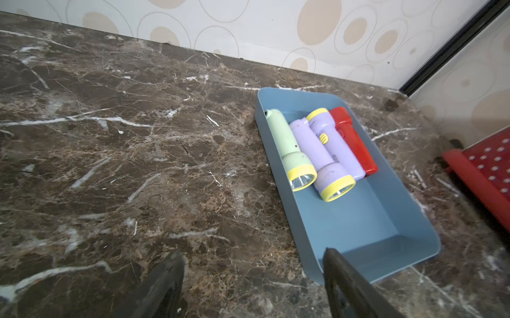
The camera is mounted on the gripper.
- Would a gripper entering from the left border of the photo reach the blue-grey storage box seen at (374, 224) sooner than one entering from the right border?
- No.
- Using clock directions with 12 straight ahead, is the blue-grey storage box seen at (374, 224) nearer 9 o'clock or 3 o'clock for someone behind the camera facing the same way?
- 3 o'clock.
